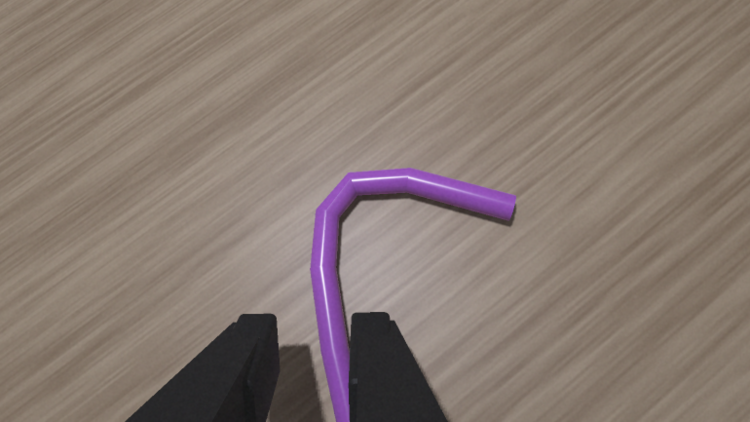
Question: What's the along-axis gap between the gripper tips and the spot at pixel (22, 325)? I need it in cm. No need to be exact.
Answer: 2 cm

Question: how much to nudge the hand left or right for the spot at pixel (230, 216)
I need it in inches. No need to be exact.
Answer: left by 1 in

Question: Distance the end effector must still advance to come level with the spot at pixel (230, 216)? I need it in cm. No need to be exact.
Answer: 3 cm

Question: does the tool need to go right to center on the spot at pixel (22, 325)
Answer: no

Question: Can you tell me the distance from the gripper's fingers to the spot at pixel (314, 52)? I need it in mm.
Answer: 82 mm

